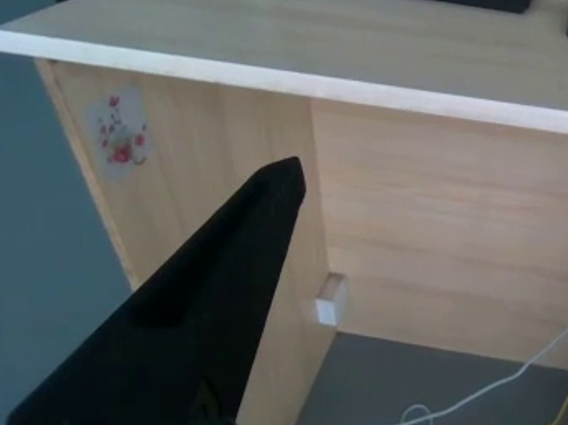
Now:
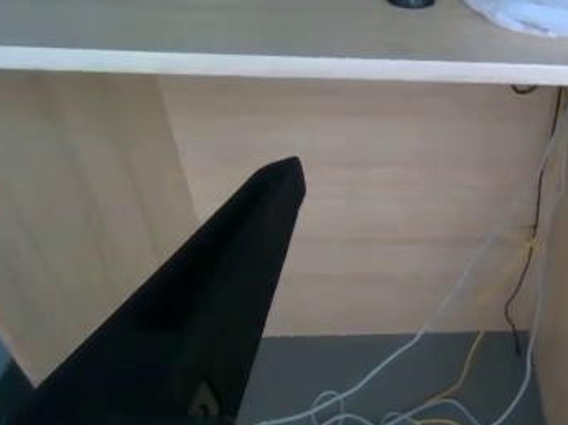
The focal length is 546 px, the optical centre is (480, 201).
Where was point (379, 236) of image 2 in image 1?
[495, 260]
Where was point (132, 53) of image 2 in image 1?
[306, 77]
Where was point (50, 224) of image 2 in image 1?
[200, 215]
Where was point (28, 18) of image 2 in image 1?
[215, 28]
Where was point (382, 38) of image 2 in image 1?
[564, 84]
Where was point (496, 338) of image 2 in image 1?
out of view
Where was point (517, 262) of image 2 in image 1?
out of view
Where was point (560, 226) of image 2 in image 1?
out of view
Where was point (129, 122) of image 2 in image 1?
[280, 120]
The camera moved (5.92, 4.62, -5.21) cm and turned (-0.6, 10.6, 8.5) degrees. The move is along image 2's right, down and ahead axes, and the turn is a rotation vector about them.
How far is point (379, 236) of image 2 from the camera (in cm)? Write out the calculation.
In image 1: (495, 260)
Lens distortion: small
Corrected for the turn = (495, 260) rotated by (0.6, -10.6, -8.5) degrees = (402, 259)
Disparity in x = 402 - 379 = 23 px
Pixels from centre = 402 - 480 = -78 px
Depth = (focal length * move right - pixels from centre * move ahead) / disparity = (546 * 5.92 - (-78) * (-5.21)) / 23 = (3232.32 - 406.38) / 23 = 2825.94 / 23 = 122.9 cm
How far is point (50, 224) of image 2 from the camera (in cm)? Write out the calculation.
In image 1: (200, 215)
Lens distortion: small
Corrected for the turn = (200, 215) rotated by (0.6, -10.6, -8.5) degrees = (64, 265)
Disparity in y = 265 - 224 = 41 px
Pixels from centre = 265 - 201 = 64 px
Depth = (focal length * move down - pixels from centre * move ahead) / disparity = (546 * 4.62 - 64 * (-5.21)) / 41 = (2522.52 - (-333.44)) / 41 = 2855.96 / 41 = 69.7 cm
